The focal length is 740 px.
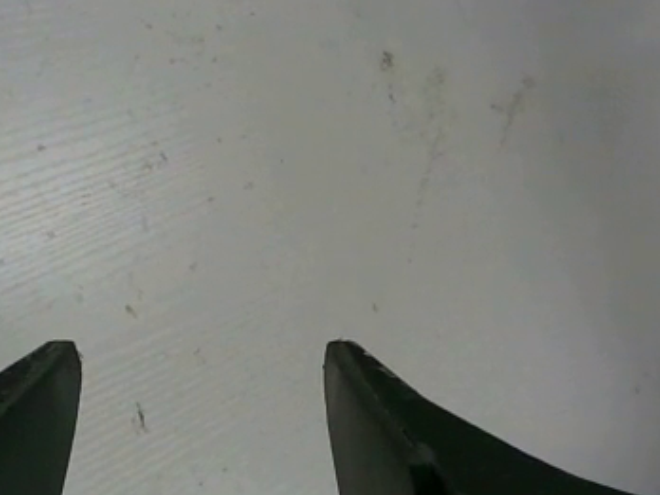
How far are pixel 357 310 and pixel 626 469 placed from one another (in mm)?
172

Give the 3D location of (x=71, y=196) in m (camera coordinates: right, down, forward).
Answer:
(-0.084, -0.017, 0.231)

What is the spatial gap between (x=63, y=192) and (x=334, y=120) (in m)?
0.124

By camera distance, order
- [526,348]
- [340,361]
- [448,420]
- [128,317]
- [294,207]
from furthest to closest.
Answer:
[526,348] > [294,207] > [128,317] > [340,361] > [448,420]

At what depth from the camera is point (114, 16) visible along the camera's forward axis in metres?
0.259

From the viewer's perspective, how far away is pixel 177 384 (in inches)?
9.32

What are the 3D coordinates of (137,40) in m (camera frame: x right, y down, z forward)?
(-0.070, -0.075, 0.262)

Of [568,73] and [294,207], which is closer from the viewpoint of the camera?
[294,207]

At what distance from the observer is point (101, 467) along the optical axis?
0.214 meters

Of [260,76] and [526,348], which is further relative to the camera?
[526,348]

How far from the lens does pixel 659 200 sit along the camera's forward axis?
453mm

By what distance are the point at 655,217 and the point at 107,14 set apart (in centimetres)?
32.8

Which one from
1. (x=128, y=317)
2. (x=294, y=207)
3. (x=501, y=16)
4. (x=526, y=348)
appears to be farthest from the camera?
(x=501, y=16)

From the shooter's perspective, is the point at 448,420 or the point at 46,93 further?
the point at 46,93

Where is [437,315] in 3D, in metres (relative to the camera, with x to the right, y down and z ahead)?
(0.044, 0.029, 0.319)

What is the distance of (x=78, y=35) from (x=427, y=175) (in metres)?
0.163

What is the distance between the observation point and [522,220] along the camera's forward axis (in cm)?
37.1

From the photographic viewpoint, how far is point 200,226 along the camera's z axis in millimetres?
258

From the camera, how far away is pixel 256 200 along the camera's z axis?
0.277 meters

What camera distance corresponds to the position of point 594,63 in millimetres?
450

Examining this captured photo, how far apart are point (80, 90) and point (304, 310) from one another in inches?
4.42

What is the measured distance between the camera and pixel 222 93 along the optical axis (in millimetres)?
280

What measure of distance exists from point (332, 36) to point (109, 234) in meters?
0.144
